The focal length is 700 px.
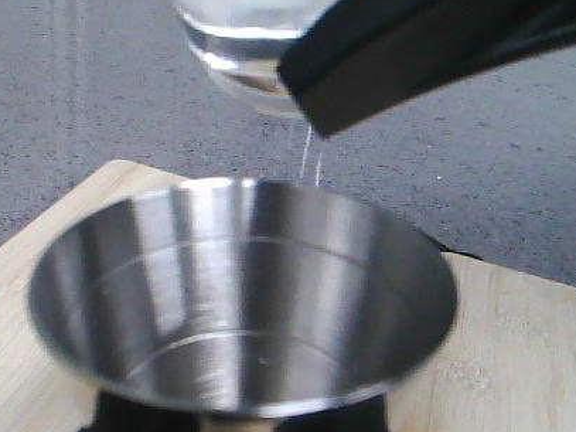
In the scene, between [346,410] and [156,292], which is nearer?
[346,410]

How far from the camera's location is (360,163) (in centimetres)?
44.6

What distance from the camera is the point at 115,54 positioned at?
545 millimetres

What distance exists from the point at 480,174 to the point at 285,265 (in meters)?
0.381

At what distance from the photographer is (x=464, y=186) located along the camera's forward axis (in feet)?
1.445

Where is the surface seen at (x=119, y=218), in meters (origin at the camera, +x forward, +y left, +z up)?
(0.092, 0.023, 0.000)

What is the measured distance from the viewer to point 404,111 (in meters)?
0.537

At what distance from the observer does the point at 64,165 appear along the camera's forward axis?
38.1 centimetres

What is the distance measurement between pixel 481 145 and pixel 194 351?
1.430 feet

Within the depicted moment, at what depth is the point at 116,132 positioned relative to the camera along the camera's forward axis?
427mm

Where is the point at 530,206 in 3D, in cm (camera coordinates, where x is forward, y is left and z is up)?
(43.2, -14.4, 0.6)

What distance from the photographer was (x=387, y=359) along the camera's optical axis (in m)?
0.091

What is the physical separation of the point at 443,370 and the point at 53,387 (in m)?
0.140

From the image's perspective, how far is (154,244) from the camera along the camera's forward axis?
0.314ft

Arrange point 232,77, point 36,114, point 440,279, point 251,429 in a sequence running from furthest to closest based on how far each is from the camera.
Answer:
point 36,114, point 232,77, point 440,279, point 251,429

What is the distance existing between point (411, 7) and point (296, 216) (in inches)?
1.22

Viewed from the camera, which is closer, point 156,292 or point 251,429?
point 251,429

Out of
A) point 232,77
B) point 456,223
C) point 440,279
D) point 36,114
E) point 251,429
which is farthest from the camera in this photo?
point 36,114

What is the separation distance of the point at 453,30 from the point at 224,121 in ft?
1.273

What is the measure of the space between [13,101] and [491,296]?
31.4 centimetres

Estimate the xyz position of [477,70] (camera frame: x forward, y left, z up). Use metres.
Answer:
(0.103, -0.027, 0.021)

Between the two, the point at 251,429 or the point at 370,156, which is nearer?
the point at 251,429

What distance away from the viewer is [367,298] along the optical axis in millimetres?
94
